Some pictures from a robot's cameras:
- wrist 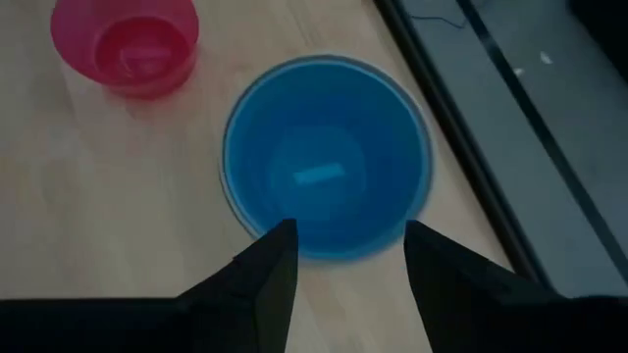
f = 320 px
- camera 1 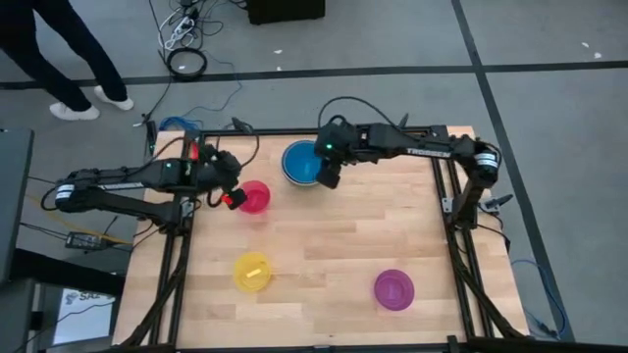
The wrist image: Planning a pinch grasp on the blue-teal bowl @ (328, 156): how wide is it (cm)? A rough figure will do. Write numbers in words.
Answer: sixteen centimetres
